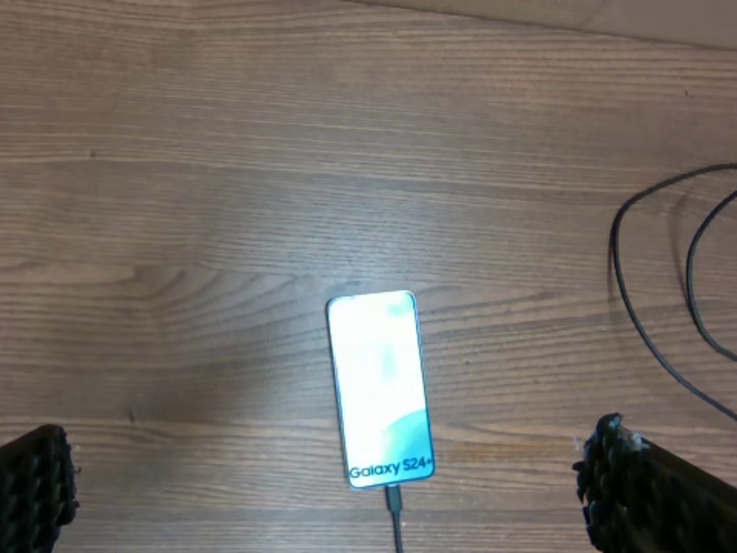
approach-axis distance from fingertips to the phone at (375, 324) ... 11.4 inches
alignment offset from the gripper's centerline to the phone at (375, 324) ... right by 2.1 inches, then down by 5.9 inches
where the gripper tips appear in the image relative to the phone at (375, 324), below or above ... below
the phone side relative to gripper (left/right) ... right
